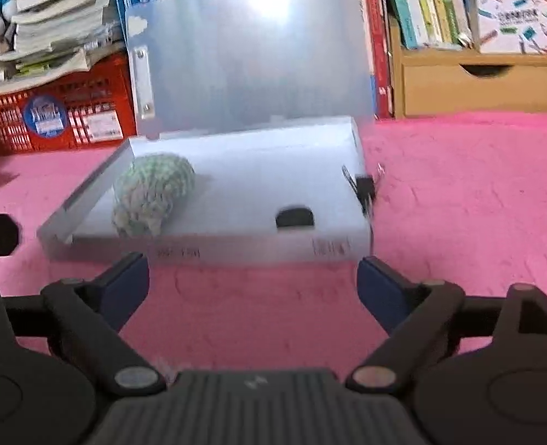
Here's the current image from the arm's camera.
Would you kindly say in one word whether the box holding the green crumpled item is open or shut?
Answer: Open
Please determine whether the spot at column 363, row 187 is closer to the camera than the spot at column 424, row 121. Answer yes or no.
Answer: Yes.
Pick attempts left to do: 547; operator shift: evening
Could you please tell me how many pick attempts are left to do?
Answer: 547 pick attempts
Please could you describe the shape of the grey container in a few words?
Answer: Rectangular with low sides
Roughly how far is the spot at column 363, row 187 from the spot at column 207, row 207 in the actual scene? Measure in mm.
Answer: The distance is about 157 millimetres.
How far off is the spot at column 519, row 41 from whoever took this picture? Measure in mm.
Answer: About 420 millimetres.
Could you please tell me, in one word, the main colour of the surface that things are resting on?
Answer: Pink
